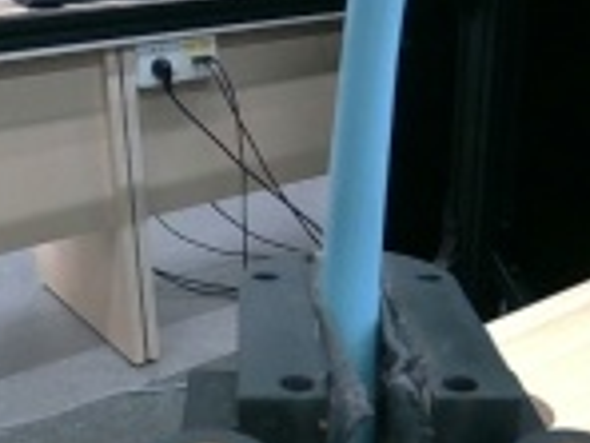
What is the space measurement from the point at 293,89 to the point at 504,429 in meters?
1.84

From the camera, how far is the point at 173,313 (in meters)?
2.10

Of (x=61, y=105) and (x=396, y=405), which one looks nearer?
(x=396, y=405)

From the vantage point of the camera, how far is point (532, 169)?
1.51 metres

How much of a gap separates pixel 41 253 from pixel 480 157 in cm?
124.3

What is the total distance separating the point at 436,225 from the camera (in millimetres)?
1629

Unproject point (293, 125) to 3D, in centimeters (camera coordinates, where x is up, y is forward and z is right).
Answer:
(20.9, 192.9, -0.6)

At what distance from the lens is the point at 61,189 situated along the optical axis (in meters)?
1.66

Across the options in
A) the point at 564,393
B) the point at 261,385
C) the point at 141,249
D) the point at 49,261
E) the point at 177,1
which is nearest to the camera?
the point at 261,385

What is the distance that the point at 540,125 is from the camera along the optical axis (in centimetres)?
147.7

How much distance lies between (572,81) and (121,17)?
72.6 cm

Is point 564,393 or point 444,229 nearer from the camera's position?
point 564,393

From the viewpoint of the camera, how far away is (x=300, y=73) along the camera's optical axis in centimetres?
189.3

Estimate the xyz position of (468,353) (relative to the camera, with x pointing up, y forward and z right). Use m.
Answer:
(-0.013, 0.085, 0.017)

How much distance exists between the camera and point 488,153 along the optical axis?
1.50m

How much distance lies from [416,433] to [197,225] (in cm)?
231.0

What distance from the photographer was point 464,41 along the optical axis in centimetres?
148.4
